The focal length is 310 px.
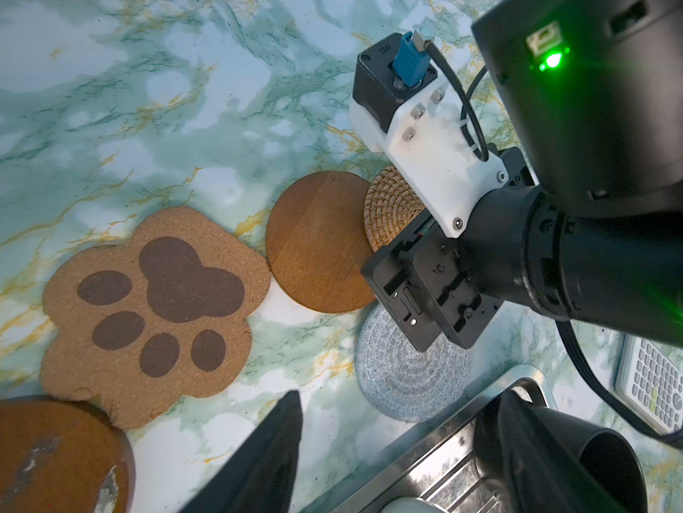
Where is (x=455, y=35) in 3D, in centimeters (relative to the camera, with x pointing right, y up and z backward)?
(13.3, 24.4, -32.9)

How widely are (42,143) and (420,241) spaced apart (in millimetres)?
246

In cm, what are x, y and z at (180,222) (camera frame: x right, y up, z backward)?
(-10.8, 2.4, -23.5)

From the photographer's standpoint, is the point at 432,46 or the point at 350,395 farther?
the point at 350,395

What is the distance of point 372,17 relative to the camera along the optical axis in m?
0.302

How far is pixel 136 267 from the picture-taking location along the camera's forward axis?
226mm

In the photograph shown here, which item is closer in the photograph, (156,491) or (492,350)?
(156,491)

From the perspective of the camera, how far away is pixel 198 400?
235 mm

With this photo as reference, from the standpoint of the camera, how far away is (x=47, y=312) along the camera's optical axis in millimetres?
216

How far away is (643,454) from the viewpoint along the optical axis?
332mm

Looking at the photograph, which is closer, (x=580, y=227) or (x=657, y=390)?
(x=580, y=227)

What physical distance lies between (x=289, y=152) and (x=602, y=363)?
0.416m

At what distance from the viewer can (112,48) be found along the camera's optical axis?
0.242m

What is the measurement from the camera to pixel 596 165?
0.067 m

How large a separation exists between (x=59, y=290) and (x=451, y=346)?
28.3 cm

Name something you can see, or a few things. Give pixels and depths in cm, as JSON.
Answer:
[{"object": "worn disc", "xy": [26, 465], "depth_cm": 20.4}, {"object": "paw mat", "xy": [149, 307], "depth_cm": 22.7}]

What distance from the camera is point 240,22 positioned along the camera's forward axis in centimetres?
26.7

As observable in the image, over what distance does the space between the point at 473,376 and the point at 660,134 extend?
0.272 metres
